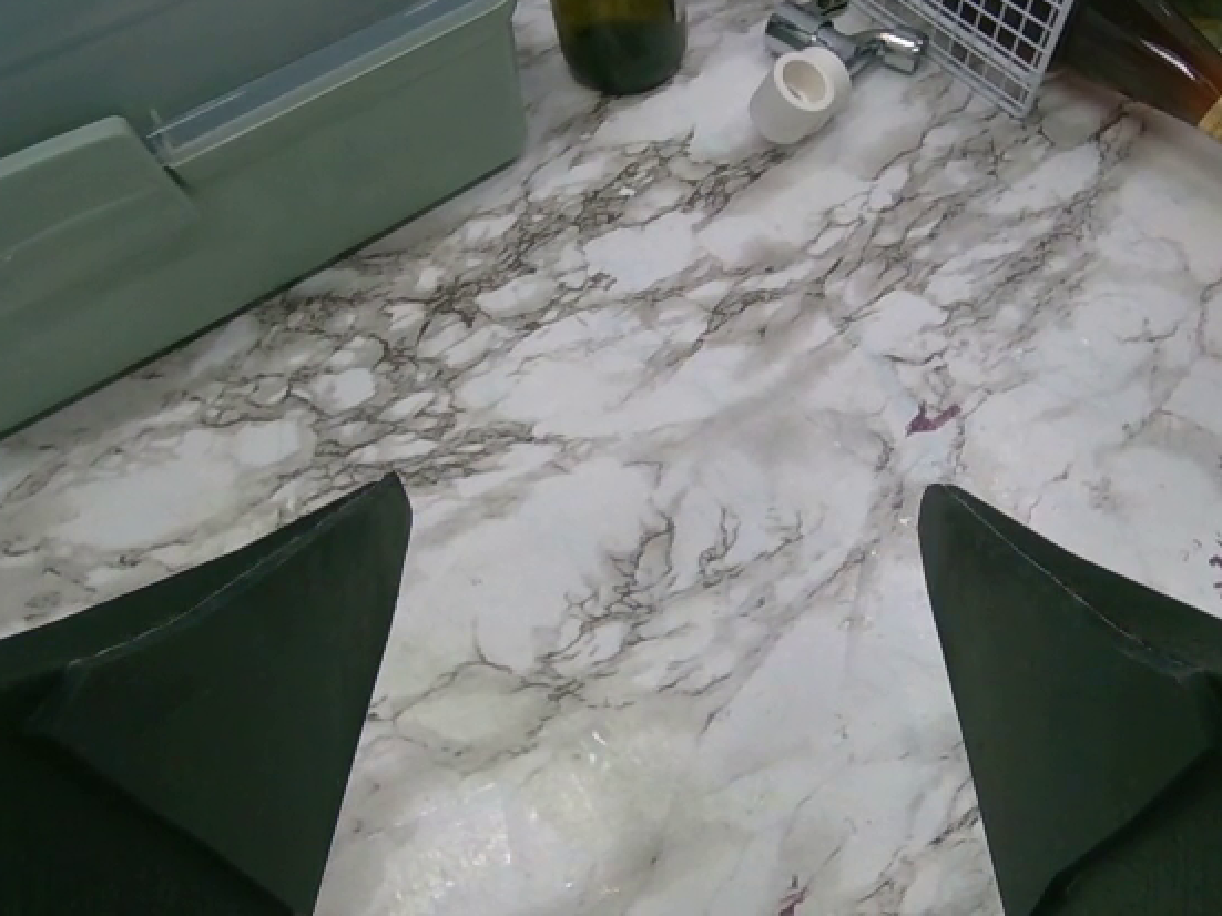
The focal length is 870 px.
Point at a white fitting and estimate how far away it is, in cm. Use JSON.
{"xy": [806, 89], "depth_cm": 43.9}
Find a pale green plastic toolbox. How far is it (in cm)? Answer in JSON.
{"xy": [253, 63], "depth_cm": 34.3}
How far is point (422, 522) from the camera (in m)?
0.381
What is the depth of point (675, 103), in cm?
49.2
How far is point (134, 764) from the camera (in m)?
0.079
